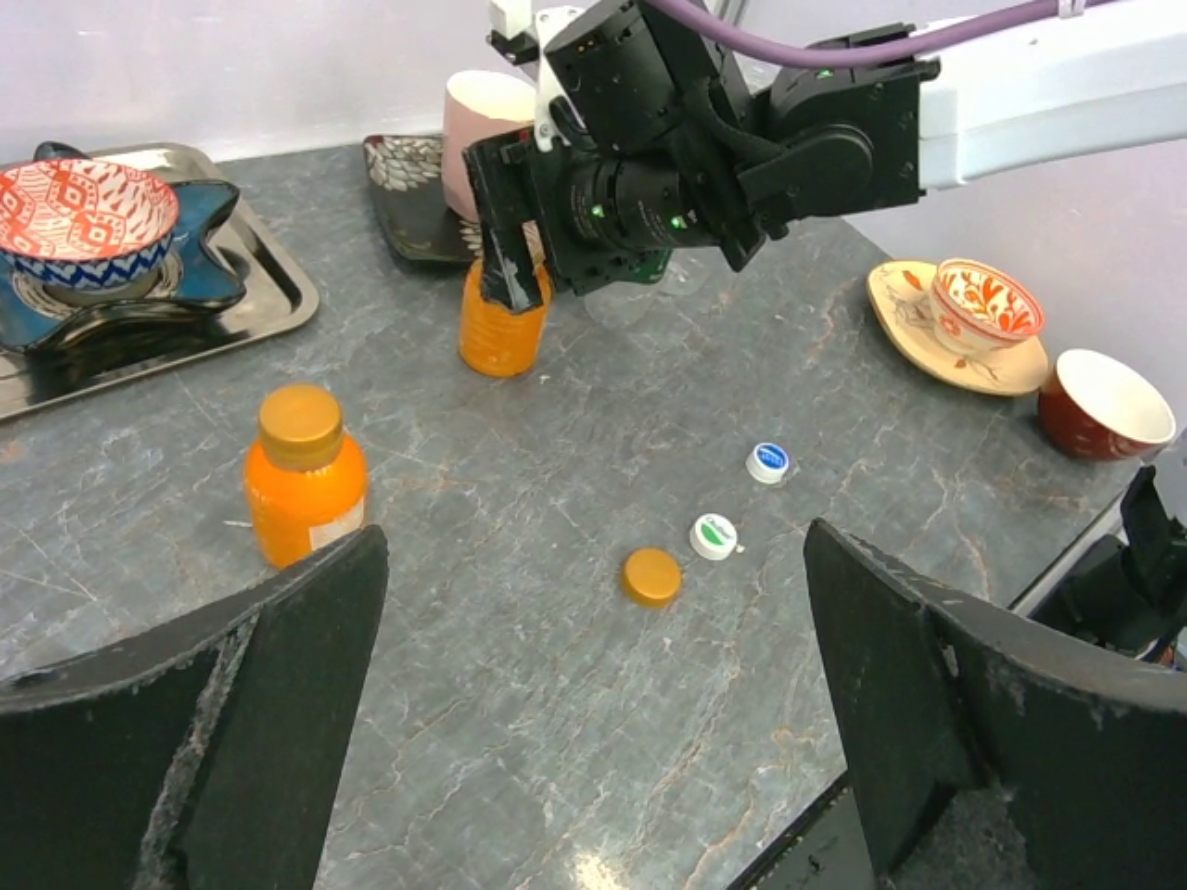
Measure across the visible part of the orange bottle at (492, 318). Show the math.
Physical size ≈ 6.0 cm
Edge pixels: (463, 316), (544, 323)
Apparent size = sqrt((544 - 463)^2 + (323 - 316)^2) = 81 px
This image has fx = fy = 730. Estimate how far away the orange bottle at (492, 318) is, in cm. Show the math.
Distance = focal length * physical size / apparent size = 730 * 6.0 / 81 = 54.1 cm
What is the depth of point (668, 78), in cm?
31.8
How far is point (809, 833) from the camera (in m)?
0.408
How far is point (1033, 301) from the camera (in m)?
0.727
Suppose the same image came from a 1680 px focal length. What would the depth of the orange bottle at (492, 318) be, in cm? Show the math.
Distance = focal length * physical size / apparent size = 1680 * 6.0 / 81 = 124.4 cm
